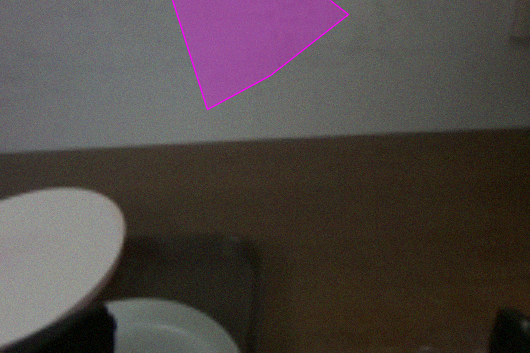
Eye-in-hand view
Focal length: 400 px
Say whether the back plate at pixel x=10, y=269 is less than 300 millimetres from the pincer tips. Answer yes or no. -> no
